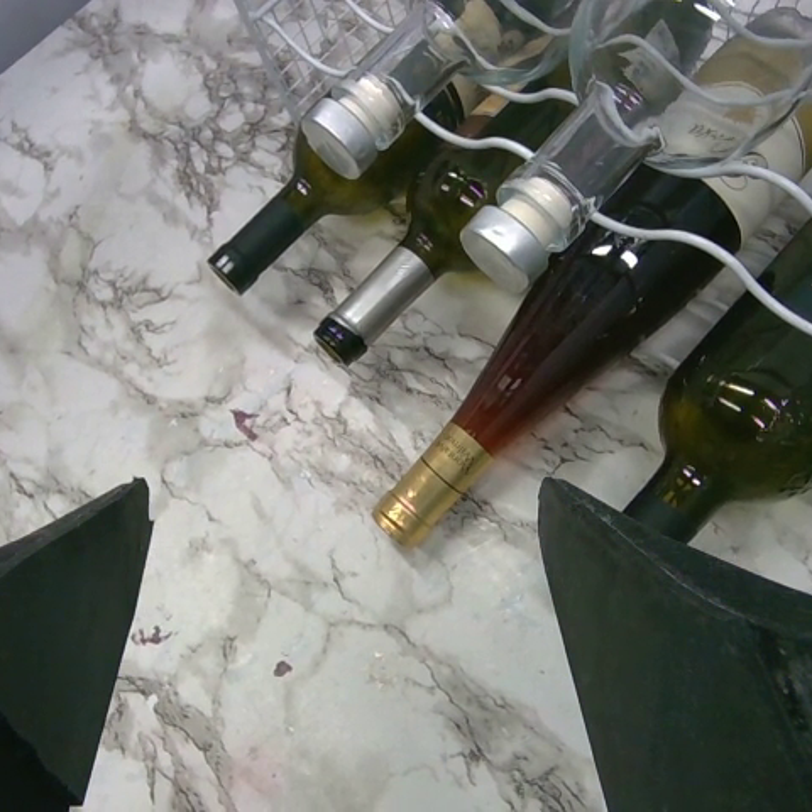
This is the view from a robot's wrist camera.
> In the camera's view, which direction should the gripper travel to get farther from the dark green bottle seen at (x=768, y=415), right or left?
Left
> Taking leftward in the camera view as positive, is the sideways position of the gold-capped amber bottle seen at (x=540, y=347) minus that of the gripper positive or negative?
Negative
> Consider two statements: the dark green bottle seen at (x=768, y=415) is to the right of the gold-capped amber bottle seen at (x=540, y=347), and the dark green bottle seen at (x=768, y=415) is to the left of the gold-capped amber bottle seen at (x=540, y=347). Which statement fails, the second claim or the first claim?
The second claim
